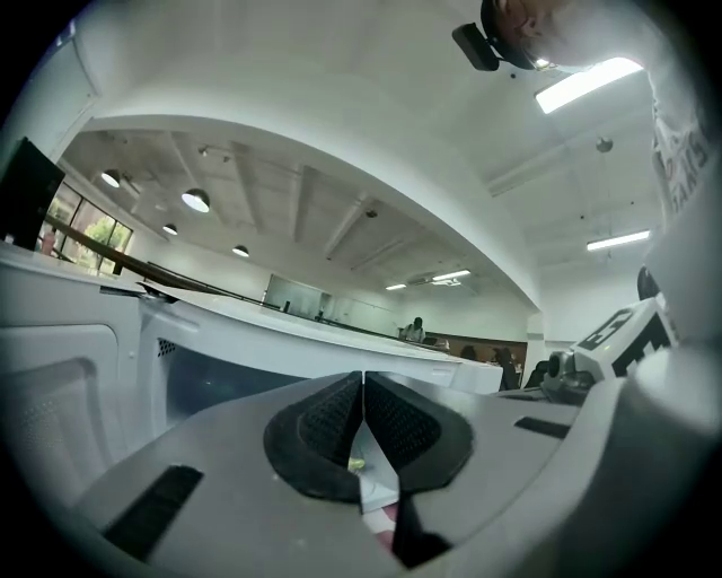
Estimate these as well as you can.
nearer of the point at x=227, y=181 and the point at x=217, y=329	point at x=217, y=329
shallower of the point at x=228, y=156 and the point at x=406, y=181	point at x=406, y=181
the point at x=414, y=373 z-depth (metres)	0.17
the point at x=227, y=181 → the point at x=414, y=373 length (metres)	4.94
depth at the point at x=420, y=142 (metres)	1.57
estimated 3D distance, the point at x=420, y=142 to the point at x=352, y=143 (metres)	0.96
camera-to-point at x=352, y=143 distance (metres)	1.20
